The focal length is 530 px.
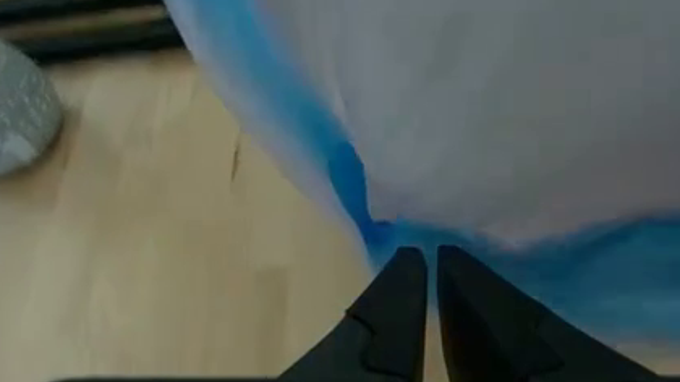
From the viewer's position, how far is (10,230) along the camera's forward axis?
0.391 metres

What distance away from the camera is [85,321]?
0.343m

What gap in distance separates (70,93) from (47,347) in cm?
21.3

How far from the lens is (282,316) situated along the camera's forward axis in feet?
1.036

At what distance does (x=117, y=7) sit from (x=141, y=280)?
27.0cm

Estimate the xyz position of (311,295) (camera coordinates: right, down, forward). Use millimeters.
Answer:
(-16, 62, 318)

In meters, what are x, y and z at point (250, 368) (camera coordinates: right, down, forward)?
(-0.050, 0.100, 0.305)

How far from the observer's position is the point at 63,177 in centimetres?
40.7

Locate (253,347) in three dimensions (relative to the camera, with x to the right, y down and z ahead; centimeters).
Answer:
(-4.9, 9.0, 31.1)

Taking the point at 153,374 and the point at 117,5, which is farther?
the point at 117,5

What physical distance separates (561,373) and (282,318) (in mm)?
270

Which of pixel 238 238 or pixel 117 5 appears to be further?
pixel 117 5

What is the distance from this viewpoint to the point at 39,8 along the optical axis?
486mm

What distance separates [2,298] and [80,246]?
0.185 feet

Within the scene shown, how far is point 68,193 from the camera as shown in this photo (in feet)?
1.304

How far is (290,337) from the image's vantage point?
0.308 m

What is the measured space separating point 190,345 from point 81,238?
4.69 inches

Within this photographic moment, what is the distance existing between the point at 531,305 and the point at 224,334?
270mm

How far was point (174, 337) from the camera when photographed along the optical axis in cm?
32.5

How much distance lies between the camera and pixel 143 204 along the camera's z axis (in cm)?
37.9

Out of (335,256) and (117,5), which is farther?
(117,5)
